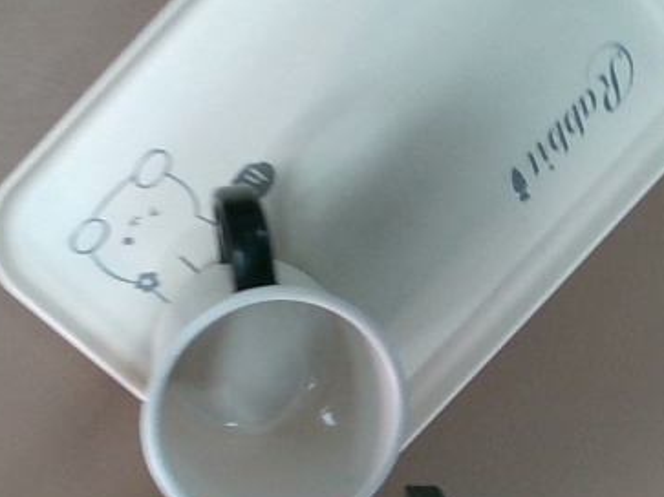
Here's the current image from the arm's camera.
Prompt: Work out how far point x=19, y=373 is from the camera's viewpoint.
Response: 30.9 cm

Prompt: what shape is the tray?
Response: rectangular with rounded corners

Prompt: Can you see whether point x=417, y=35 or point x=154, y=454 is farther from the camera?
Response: point x=417, y=35

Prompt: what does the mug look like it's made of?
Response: It looks like glazed ceramic.

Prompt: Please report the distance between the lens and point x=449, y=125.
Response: 34.1 cm

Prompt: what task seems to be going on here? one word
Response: placing

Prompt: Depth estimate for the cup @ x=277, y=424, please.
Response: 33.8 cm

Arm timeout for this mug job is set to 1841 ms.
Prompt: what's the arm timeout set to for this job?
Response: 1841 ms

